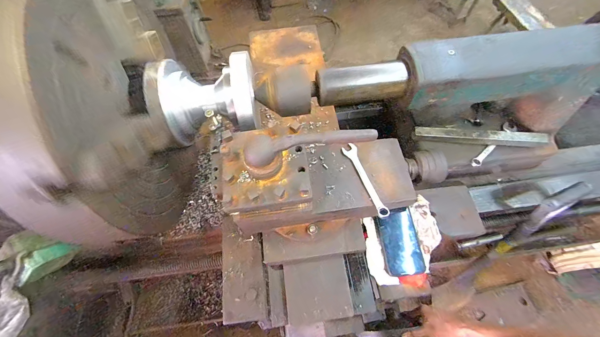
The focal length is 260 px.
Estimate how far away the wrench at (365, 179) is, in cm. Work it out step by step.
Edge pixels: (347, 144), (388, 216)
Physical size across the view ≈ 15.7 cm
Size in pixels = √((388 - 347)² + (216 - 144)²) = 83 px
Depth = focal length × physical size / size in pixels = 260 × 15.7 / 83 = 49.2 cm
